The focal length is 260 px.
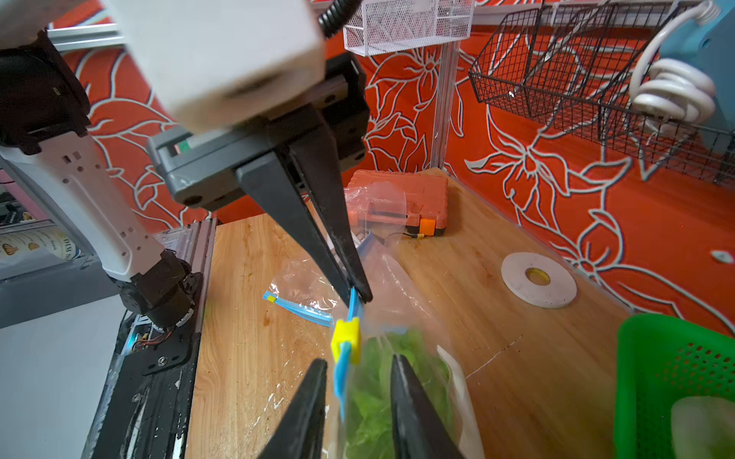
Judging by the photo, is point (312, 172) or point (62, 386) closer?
point (312, 172)

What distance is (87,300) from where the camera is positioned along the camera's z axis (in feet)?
1.777

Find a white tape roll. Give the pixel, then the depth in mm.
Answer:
(537, 280), 494 mm

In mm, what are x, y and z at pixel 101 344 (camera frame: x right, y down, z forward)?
(-468, 205, 465)

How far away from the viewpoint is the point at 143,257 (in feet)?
1.259

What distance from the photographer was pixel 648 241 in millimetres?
417

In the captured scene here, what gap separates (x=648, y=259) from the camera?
16.62 inches

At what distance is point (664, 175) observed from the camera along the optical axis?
15.02 inches

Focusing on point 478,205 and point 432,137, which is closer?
point 478,205

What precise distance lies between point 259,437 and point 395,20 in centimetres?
72.2

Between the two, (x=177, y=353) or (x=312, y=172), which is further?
(x=177, y=353)

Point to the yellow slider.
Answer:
(346, 338)

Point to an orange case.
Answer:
[397,199]

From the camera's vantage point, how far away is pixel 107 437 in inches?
14.16

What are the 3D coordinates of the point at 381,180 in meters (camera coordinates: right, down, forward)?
(0.060, -0.111, 0.708)

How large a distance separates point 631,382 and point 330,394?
0.354m

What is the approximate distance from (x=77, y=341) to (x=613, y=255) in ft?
3.259

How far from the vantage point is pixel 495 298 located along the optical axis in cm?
47.6

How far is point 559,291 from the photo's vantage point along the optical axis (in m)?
0.465

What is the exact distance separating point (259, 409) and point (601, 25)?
0.727 m
